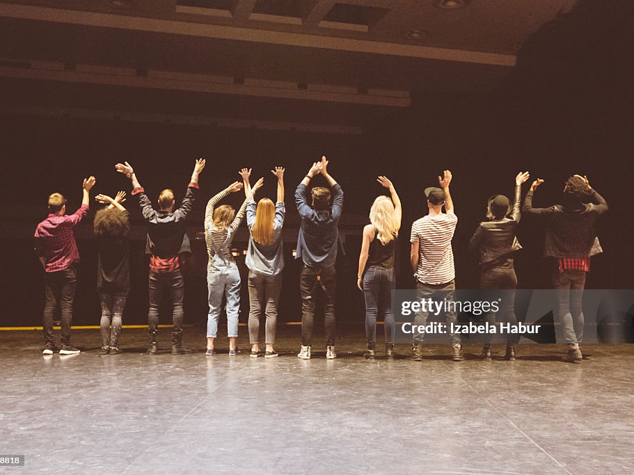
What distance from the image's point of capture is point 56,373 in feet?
16.4

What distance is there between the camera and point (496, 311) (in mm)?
5716

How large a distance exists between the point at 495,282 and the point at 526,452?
2923 mm

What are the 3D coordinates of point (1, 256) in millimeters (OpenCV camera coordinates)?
(-6464, 386, 11576)

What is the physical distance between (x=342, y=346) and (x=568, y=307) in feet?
8.28

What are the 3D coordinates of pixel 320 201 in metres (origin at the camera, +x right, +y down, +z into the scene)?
(0.04, -0.37, 5.68)

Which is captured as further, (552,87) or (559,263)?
(552,87)

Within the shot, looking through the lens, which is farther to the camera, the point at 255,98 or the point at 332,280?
the point at 255,98

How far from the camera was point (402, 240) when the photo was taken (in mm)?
10573

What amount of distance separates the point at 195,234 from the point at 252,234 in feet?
21.4

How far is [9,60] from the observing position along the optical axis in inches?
359

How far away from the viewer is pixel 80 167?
10.9 m

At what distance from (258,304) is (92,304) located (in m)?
7.39

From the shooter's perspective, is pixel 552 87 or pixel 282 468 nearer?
pixel 282 468

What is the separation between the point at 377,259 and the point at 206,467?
10.9 ft

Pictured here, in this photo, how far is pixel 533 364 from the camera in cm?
555

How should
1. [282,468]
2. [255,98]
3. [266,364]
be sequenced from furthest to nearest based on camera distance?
1. [255,98]
2. [266,364]
3. [282,468]

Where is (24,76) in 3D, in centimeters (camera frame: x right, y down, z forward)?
(-490, -270, 947)

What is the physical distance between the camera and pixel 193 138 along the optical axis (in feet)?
36.5

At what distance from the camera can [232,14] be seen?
7838 millimetres

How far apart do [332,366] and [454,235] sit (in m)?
4.84

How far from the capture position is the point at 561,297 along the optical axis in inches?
224

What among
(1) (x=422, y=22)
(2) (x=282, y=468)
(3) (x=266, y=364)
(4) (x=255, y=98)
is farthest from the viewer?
(4) (x=255, y=98)
